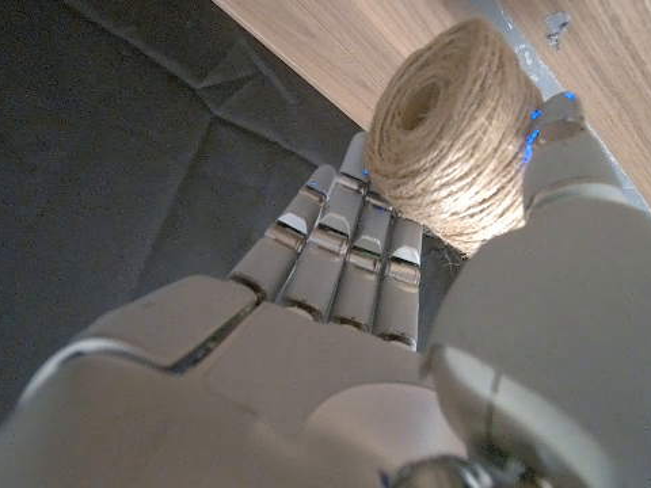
I need to know which is nearer the camera, the spot at pixel (103, 178) or the spot at pixel (647, 46). Reply in plain English.
The spot at pixel (103, 178) and the spot at pixel (647, 46) differ in depth, and the closer of them is the spot at pixel (647, 46).
If I'm looking through this camera, how far away is the spot at pixel (31, 35)? In centimetres, please. Reply in plain English.
The spot at pixel (31, 35) has a depth from the camera of 37.4cm.
the depth at the spot at pixel (277, 76)? In centimetres, please. Reply in plain English.
Measured from the camera, the spot at pixel (277, 76) is 42.7cm away.
